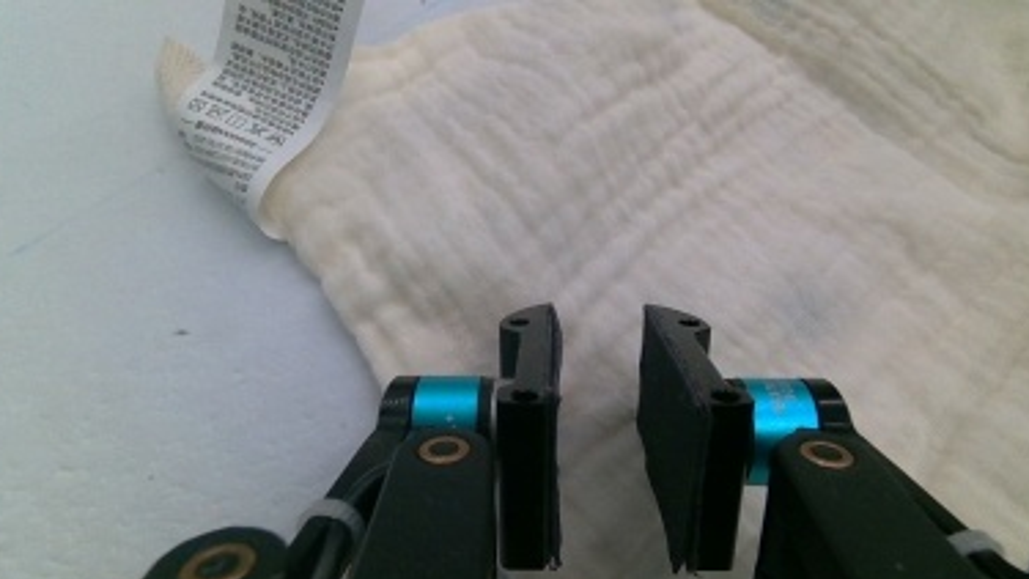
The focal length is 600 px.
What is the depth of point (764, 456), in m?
0.073
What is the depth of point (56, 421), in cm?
10.7
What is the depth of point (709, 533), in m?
0.073
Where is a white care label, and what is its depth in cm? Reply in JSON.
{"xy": [267, 94], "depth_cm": 14.2}
